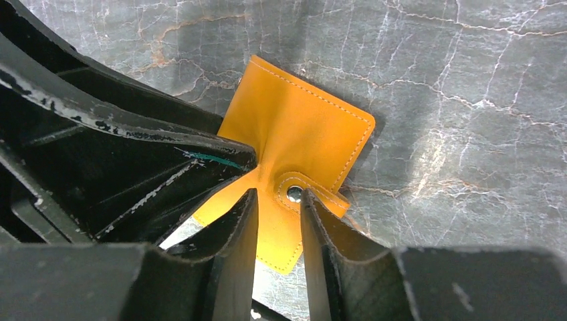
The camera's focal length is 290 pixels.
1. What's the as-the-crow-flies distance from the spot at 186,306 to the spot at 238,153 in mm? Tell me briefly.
Approximately 96 millimetres.
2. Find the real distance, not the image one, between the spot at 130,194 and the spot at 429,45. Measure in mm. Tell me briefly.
Roughly 146 millimetres.
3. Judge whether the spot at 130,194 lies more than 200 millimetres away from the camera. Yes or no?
No
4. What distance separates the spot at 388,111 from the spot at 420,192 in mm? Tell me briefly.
It's about 45 millimetres.
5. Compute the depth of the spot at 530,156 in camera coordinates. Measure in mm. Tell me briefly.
129 millimetres.
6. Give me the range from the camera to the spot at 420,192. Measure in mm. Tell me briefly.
I'd estimate 148 millimetres.
